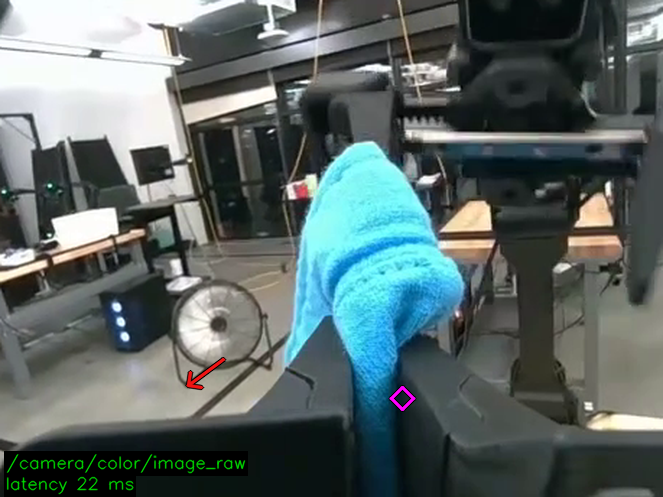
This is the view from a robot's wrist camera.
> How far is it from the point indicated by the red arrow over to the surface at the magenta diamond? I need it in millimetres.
About 2965 mm.
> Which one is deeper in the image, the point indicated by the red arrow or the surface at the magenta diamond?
The point indicated by the red arrow.
